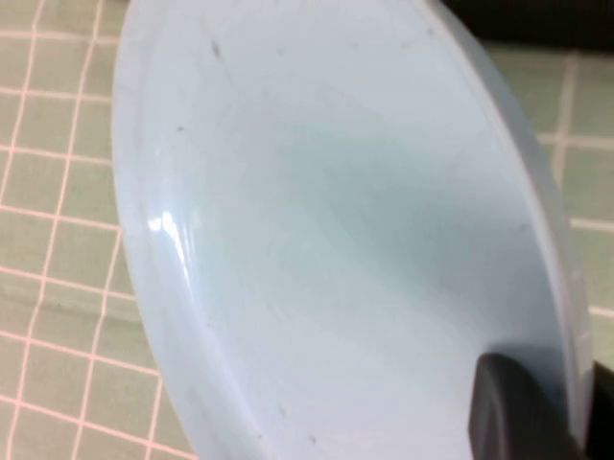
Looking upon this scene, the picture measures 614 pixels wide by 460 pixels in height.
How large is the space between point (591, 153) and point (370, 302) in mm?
196

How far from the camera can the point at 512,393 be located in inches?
3.75

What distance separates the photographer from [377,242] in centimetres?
16.8

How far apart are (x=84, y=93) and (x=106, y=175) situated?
0.208 ft

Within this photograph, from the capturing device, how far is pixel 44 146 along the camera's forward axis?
42.3 centimetres

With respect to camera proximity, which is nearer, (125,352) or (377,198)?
(377,198)

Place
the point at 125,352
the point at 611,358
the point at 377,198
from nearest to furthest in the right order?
the point at 377,198
the point at 611,358
the point at 125,352

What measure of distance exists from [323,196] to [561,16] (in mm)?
209

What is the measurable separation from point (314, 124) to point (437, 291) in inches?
2.33

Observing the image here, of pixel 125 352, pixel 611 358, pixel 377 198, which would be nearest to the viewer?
pixel 377 198

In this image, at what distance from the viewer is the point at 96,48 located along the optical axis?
16.29 inches

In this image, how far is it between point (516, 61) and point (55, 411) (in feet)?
1.213

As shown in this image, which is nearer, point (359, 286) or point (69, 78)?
point (359, 286)

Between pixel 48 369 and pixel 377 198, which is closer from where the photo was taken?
pixel 377 198

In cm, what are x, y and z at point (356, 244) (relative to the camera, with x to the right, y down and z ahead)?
(1.7, 0.2, 17.5)

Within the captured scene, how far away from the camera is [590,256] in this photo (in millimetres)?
303

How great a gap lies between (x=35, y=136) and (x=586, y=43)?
0.365m

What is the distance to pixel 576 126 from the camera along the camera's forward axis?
31.2 cm

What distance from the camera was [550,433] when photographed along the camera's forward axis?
0.275ft

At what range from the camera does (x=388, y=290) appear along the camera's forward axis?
0.560 feet

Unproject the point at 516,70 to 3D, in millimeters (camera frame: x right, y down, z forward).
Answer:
(121, -93, 325)

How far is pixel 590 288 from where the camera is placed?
30.1 cm

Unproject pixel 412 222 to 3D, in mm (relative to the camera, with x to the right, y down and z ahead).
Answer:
(30, -4, 156)
